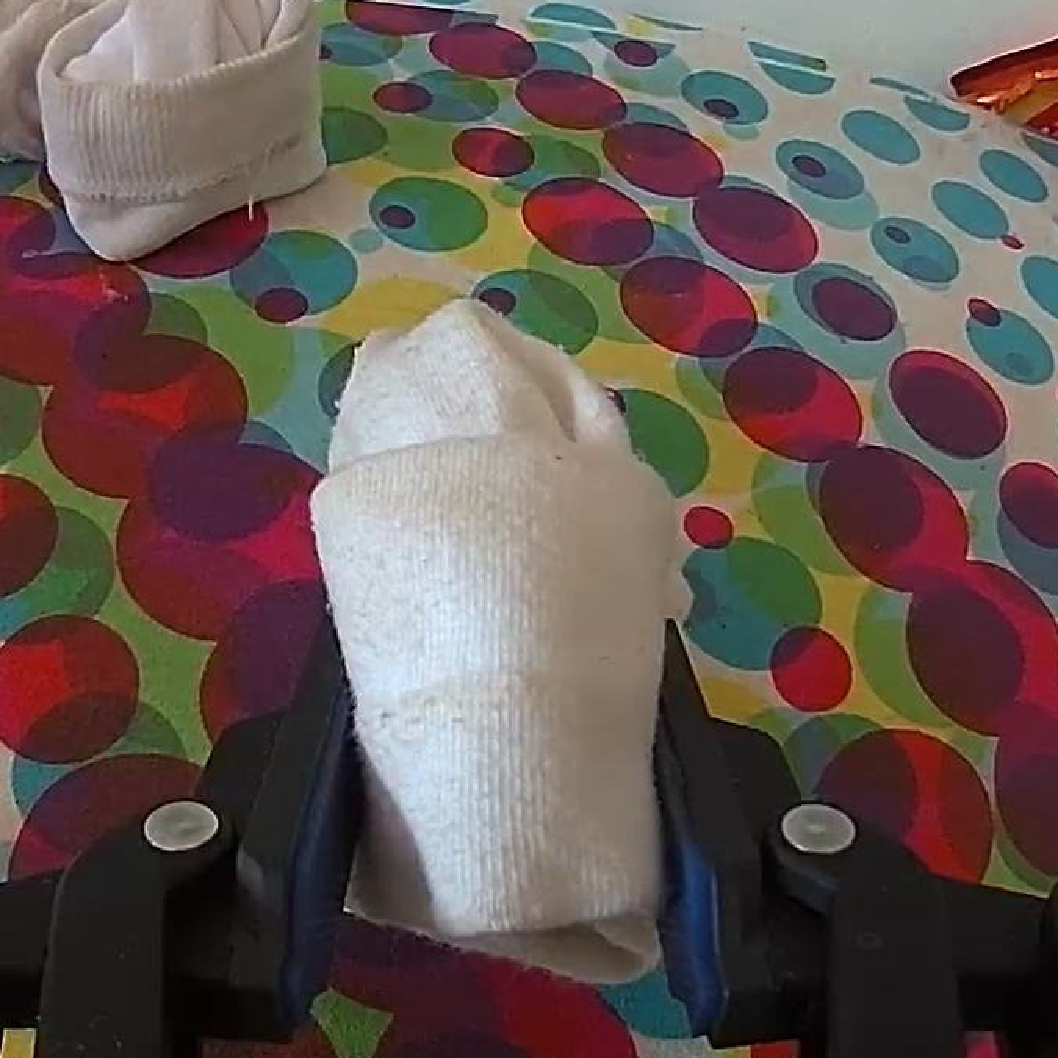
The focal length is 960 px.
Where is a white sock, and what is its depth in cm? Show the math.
Pixel: (496, 539)
Edges: (345, 659), (663, 630)
Span in the image = sqrt((663 - 345)^2 + (659 - 630)^2) = 319 px
Physical span ≈ 3.2 cm
Depth = focal length * physical span / span in the image = 960 * 3.2 / 319 = 9.6 cm
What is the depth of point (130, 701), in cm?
12.3
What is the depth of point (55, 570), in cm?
13.4
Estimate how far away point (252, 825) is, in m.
0.08
